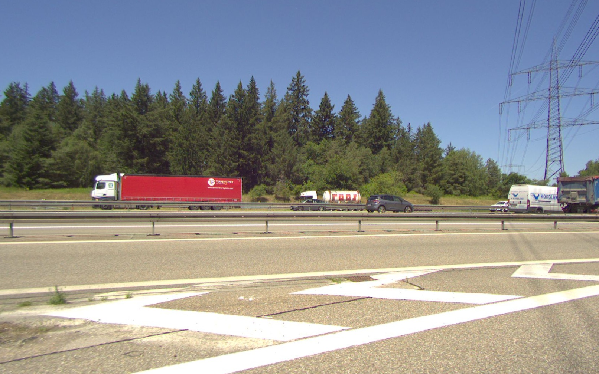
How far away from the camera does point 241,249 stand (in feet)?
28.5

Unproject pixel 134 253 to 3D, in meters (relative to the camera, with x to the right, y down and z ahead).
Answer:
(-3.57, 1.38, 7.74)

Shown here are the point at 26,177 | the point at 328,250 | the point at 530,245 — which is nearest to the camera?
the point at 328,250

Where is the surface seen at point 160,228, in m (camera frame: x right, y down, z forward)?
(-5.45, 1.55, 14.05)

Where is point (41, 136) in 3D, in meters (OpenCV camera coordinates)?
(-54.40, -10.29, 74.68)

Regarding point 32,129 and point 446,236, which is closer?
point 446,236

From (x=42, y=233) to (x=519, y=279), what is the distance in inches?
509

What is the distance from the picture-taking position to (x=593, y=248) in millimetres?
10829

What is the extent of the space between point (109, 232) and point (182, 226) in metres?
3.36

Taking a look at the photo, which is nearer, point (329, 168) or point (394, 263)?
point (394, 263)

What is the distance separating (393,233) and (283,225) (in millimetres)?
5123

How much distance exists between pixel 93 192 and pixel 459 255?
7383cm

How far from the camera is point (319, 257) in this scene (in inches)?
310

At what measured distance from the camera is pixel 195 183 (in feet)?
139

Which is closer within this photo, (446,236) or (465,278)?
(465,278)

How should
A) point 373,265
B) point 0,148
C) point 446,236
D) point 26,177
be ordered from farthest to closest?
point 0,148, point 26,177, point 446,236, point 373,265

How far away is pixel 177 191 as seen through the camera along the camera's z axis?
1631 inches

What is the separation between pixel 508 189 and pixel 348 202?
546 inches

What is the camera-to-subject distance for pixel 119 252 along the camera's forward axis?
7920 millimetres

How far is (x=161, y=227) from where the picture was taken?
1440 cm

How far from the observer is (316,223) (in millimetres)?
17455

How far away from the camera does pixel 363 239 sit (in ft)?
36.8

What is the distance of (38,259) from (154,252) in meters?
2.14
